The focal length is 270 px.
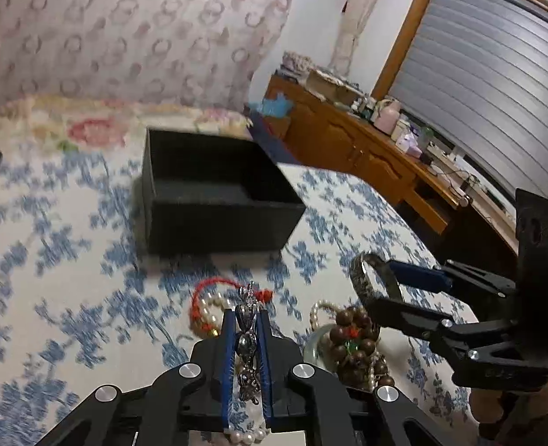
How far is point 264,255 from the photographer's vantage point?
0.25m

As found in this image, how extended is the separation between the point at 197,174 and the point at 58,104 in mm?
1187

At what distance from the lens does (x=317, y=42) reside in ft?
6.70

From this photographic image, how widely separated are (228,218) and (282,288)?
7.8cm

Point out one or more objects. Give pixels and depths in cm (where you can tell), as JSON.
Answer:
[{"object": "silver chain necklace", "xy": [247, 347]}, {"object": "open black box", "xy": [212, 205], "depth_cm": 18.9}, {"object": "pearl strand", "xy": [212, 310]}, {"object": "bangle", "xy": [369, 276]}, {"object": "wooden dresser", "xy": [379, 156], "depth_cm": 142.6}]

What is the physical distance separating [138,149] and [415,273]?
0.94m

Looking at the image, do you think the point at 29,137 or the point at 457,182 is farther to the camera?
the point at 457,182

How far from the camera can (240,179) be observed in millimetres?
324

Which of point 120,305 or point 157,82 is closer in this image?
point 120,305

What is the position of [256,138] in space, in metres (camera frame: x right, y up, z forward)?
(-0.078, 0.413, 1.284)

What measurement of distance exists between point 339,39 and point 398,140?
3.674ft

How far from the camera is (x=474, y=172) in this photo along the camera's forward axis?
1349mm

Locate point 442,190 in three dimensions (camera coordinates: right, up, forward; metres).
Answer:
(0.823, 0.175, 1.140)

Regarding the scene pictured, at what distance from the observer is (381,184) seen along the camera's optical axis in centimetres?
142.3

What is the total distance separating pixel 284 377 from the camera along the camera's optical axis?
7.6cm

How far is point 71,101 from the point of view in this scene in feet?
3.11

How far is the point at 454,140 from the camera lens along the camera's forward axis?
144.9 cm

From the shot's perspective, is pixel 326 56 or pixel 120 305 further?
pixel 326 56
